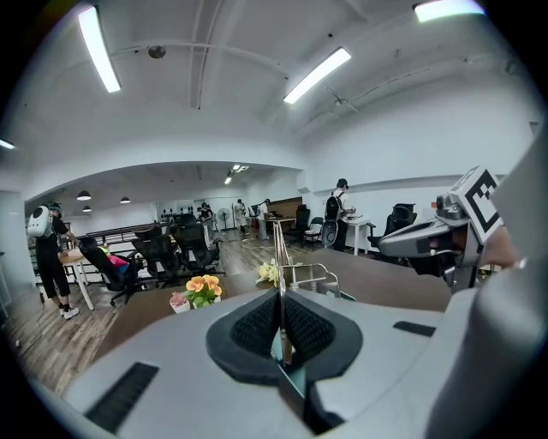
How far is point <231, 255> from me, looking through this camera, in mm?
3135 mm

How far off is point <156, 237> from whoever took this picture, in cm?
113.8 cm

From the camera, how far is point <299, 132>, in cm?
297.1 cm

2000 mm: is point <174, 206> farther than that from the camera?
yes

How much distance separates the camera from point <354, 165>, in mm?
2239 mm

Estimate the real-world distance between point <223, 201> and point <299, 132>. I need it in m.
3.385 m

